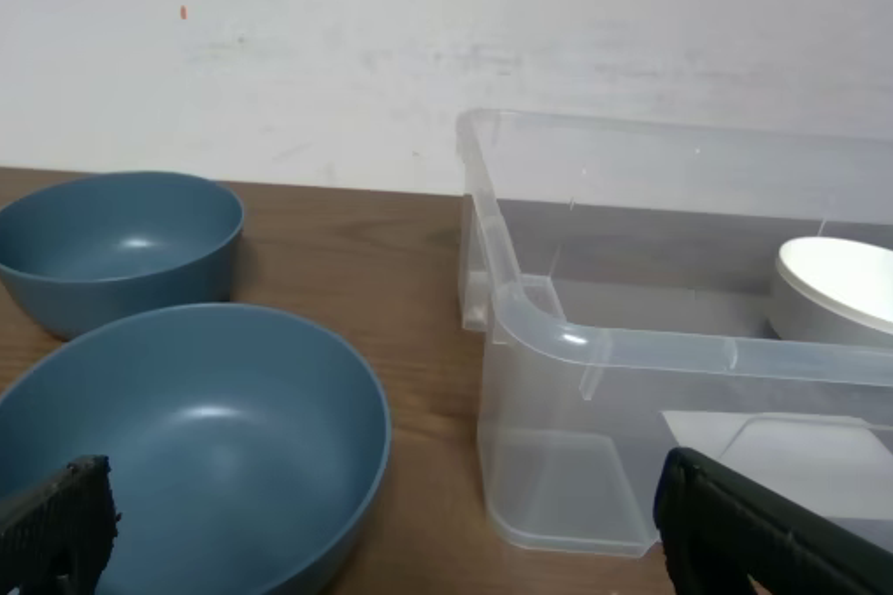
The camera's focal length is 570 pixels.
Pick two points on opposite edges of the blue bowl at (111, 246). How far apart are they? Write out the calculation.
Physical size ~ 15.6 cm
Opposite edges: (1, 277), (243, 215)
Size in pixels = sqrt((243 - 1)**2 + (277 - 215)**2) = 250 px
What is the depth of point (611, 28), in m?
0.52
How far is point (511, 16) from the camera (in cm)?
51.7
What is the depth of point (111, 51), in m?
0.55
